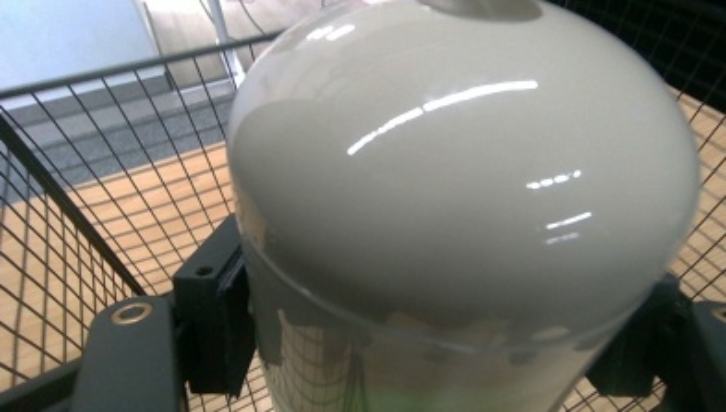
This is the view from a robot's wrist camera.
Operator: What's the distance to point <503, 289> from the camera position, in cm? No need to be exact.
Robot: Approximately 5 centimetres.
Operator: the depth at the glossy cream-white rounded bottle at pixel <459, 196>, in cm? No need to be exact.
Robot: About 5 centimetres.
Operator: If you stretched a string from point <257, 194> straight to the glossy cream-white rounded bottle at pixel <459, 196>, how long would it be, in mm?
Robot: Around 26 millimetres.
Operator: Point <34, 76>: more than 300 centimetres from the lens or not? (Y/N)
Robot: N.
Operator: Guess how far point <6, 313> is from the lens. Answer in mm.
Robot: I'd say 274 millimetres.
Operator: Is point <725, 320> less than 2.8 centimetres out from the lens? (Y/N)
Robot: N.
